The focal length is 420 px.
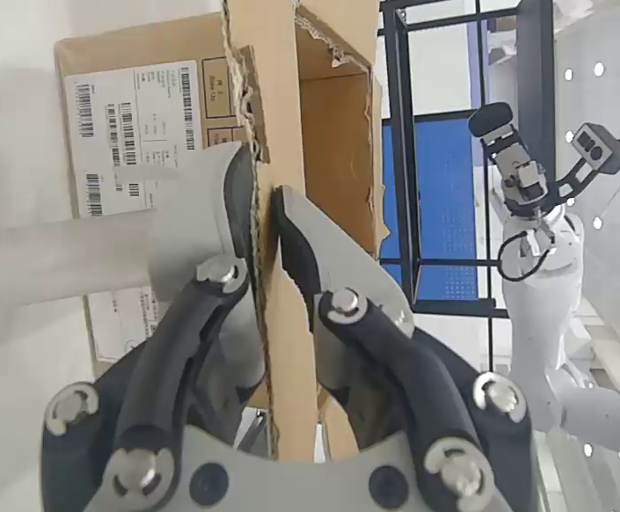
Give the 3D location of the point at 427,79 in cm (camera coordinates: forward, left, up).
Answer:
(292.5, -86.6, 127.8)

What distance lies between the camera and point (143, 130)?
238 mm

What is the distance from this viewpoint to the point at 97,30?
271mm

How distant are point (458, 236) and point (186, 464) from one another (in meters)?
3.417

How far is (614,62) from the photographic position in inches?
213.33

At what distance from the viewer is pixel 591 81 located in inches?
227.55

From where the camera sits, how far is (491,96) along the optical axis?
297.6 centimetres

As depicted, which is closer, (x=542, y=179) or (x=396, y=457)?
(x=396, y=457)

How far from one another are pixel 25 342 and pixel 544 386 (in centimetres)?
75.1

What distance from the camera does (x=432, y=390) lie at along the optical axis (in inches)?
2.88

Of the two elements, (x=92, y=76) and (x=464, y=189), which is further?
(x=464, y=189)

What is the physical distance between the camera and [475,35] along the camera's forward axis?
2.715m

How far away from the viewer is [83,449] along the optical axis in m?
0.072

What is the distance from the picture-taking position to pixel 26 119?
23.0 centimetres

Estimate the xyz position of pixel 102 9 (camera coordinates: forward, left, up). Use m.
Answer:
(0.274, 0.151, 0.177)

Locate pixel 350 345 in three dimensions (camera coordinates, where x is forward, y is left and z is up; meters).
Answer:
(0.085, -0.008, -0.017)

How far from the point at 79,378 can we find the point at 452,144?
3138 millimetres

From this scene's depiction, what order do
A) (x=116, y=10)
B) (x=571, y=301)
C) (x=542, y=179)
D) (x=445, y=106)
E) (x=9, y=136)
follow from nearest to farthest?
(x=9, y=136) → (x=116, y=10) → (x=542, y=179) → (x=571, y=301) → (x=445, y=106)

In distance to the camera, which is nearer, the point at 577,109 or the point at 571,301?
the point at 571,301

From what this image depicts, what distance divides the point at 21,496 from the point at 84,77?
0.800 ft

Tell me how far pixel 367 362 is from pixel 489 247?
3436mm

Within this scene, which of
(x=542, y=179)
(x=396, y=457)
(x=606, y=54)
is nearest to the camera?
(x=396, y=457)

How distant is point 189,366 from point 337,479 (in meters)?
0.031
